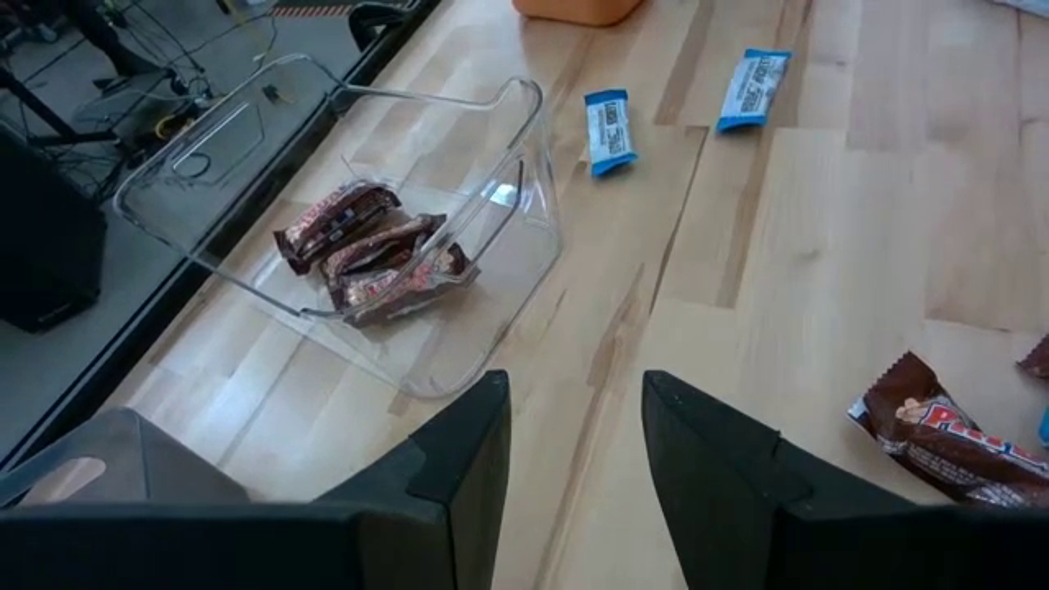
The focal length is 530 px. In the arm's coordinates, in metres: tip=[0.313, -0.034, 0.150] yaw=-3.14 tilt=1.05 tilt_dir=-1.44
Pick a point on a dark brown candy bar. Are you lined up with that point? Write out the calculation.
Dark brown candy bar: at (974, 466)
Going straight down, the gripper lands at: (633, 569)
Error right in the image ≈ 0.134 m
Error up in the image ≈ 0.024 m
Image right, in the arm's axes = (cos(yaw), sin(yaw)) = (cos(-3.14), sin(-3.14)) = (-1.000, -0.002)
Image up, in the arm's axes = (-sin(yaw), cos(yaw)) = (0.002, -1.000)
Move = error right × image right + error up × image up = 0.134 × (-1.000, -0.002) + 0.024 × (0.002, -1.000) = (-0.134, -0.024) m
Target = tip + move = (0.313, -0.034) + (-0.134, -0.024) = (0.179, -0.058) m
Length of the move = √((-0.134)² + (-0.024)²) = 0.136 m
Lined up (within 0.02 m)? 0.136 ≥ 0.02, so no
